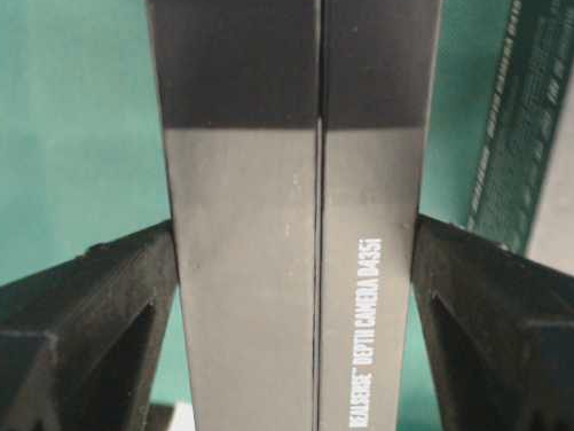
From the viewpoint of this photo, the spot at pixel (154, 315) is 139 millimeters away.
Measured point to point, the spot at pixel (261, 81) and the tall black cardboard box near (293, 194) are 22 millimeters apart.
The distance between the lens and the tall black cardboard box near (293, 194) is 137 millimeters.
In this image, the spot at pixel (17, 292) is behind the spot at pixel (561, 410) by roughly 24 millimeters.
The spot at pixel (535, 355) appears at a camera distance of 91 millimeters.
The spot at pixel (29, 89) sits 300 millimeters from the camera.
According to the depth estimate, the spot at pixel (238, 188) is 137 millimeters from the camera.
